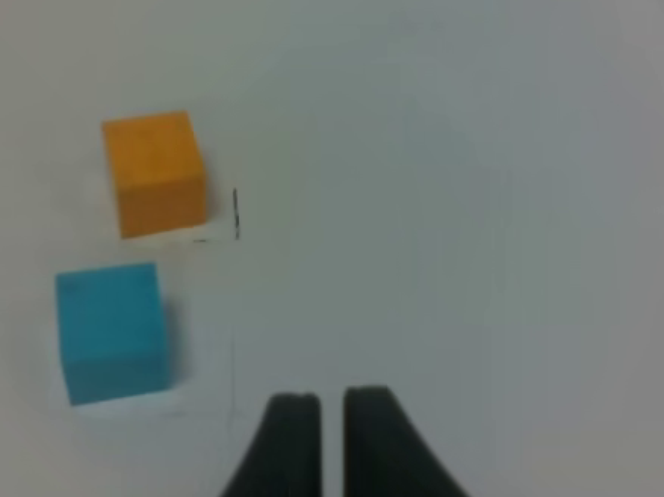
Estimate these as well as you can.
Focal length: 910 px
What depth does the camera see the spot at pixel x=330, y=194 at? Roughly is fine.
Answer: roughly 45 cm
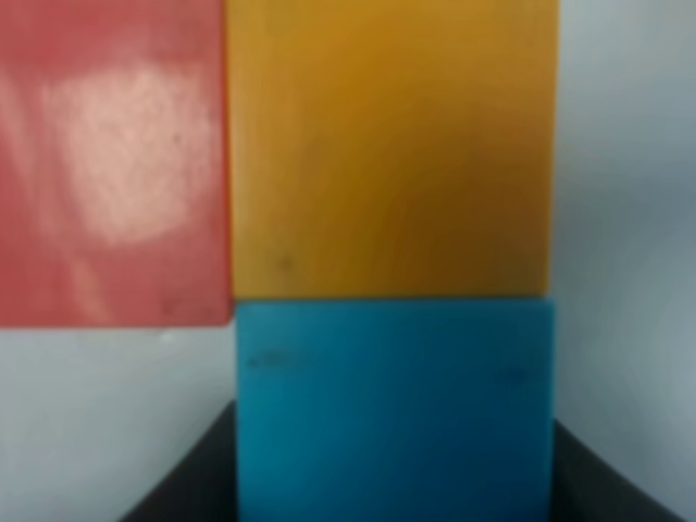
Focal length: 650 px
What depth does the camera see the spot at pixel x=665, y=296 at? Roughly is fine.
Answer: roughly 13 cm
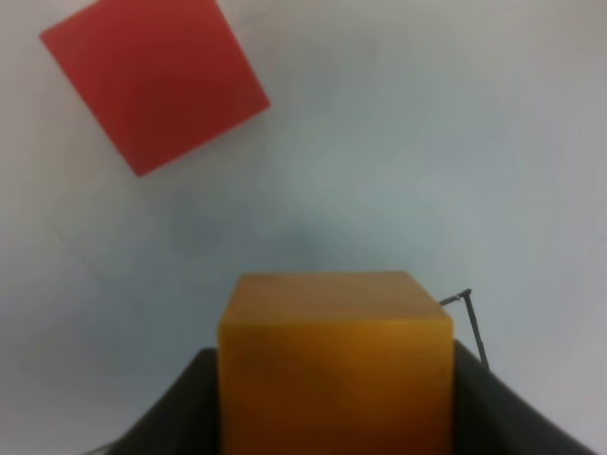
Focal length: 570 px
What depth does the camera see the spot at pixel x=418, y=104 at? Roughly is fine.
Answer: roughly 20 cm
